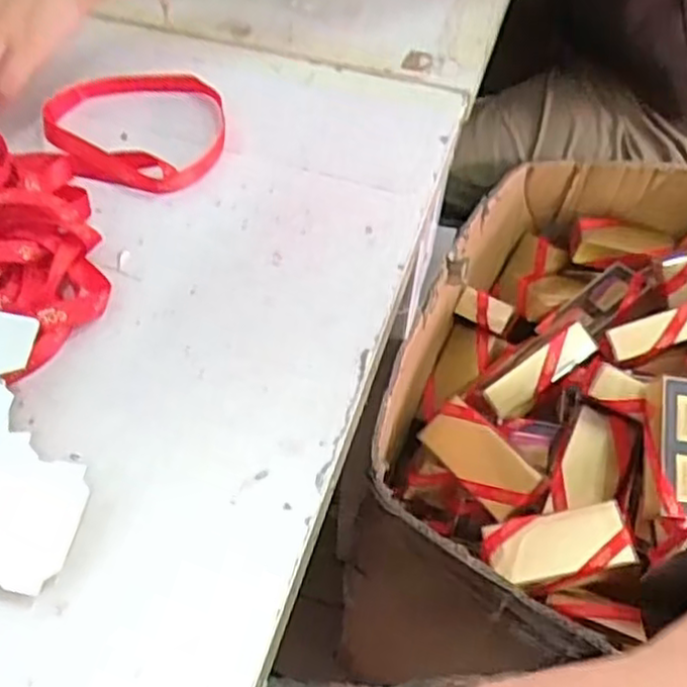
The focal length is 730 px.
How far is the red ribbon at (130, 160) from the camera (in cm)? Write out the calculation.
Opposite edges: (42, 128), (226, 128)
True span ≈ 11.4 cm
Span in the image = 226 - 42 = 184 px
Depth = focal length * true span / span in the image = 730 * 11.4 / 184 = 45.2 cm
